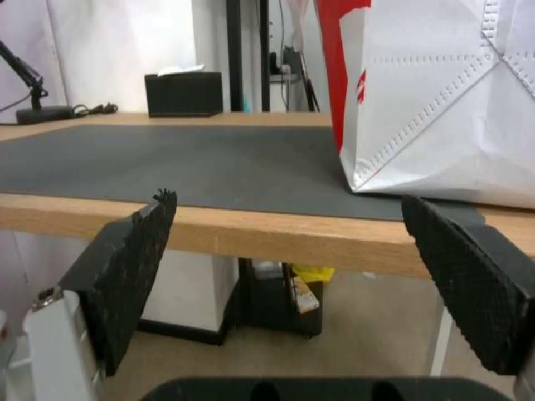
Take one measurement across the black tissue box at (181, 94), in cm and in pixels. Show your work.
Actual size: about 22.1 cm
Edge pixels: (146, 96), (222, 93)
Size in the image = sqrt((222 - 146)^2 + (96 - 93)^2) = 76 px
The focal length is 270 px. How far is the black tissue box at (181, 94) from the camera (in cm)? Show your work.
Depth = focal length * actual size / size in the image = 270 * 22.1 / 76 = 78.5 cm
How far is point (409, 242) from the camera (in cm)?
19.1
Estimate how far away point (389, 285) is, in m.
1.469
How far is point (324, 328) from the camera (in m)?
1.212
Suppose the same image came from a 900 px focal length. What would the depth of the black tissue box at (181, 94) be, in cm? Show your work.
Depth = focal length * actual size / size in the image = 900 * 22.1 / 76 = 261.7 cm
